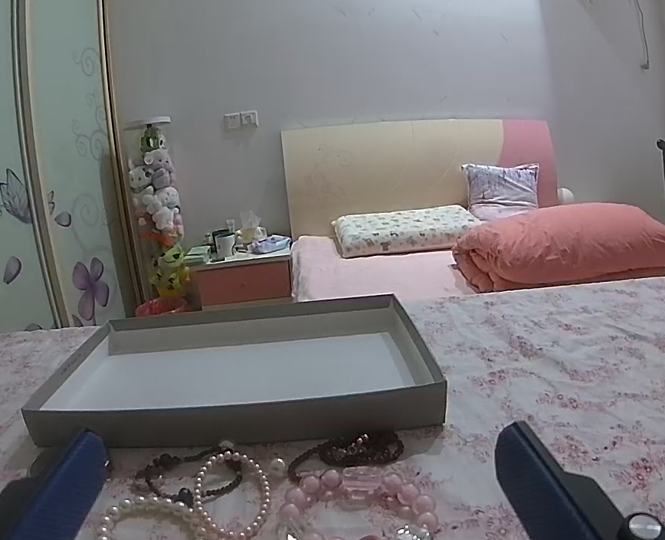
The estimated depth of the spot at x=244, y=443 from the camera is 31.7 centimeters.
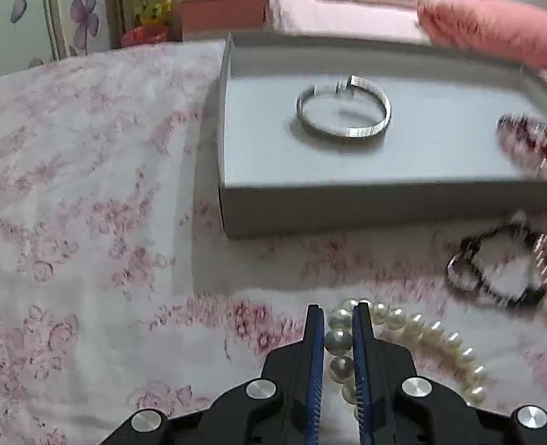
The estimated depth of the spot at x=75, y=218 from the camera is 20.0 centimeters.
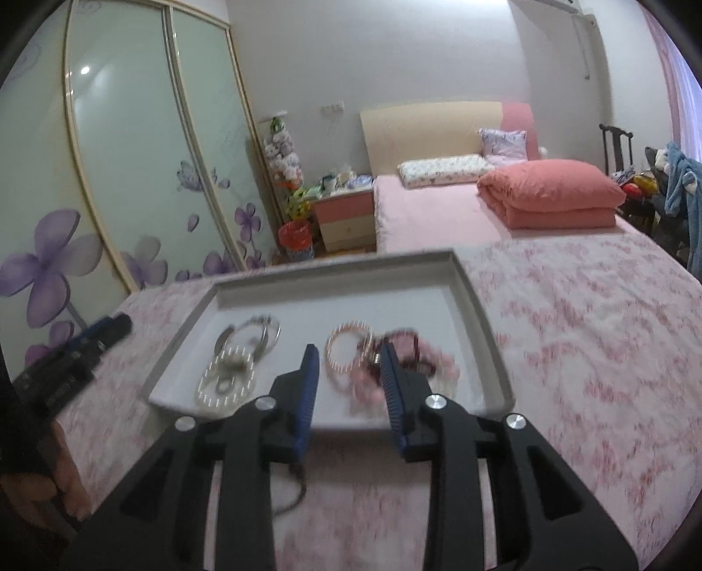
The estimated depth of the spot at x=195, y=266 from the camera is 127.6 centimeters.
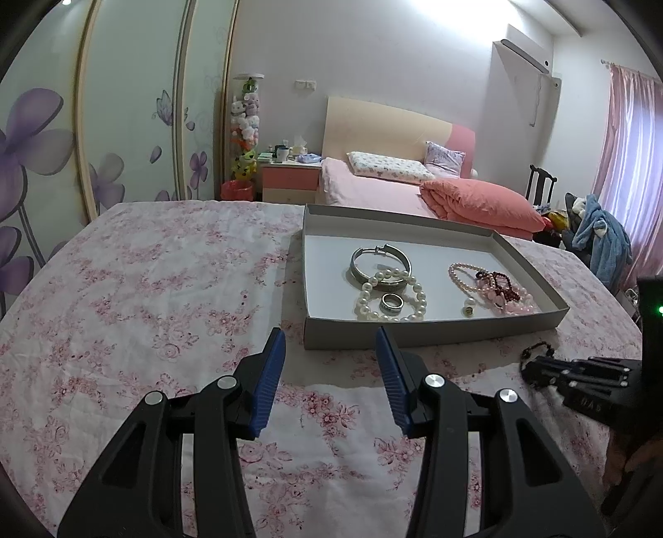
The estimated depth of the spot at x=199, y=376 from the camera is 15.2 centimeters.
